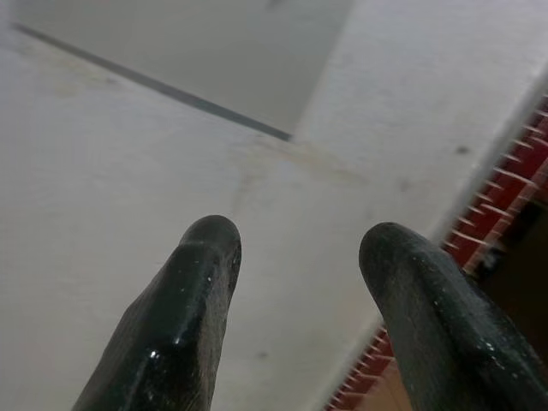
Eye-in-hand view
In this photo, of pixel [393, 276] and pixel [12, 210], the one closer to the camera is pixel [393, 276].
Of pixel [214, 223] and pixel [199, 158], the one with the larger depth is pixel [199, 158].
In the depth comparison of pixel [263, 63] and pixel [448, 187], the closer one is pixel [263, 63].
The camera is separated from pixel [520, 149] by forty-four centimetres.
